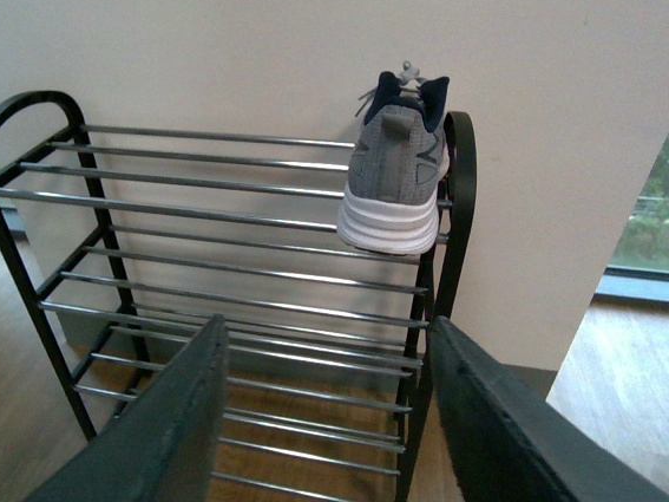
Q: The shoe: left or right of the hand?
A: right
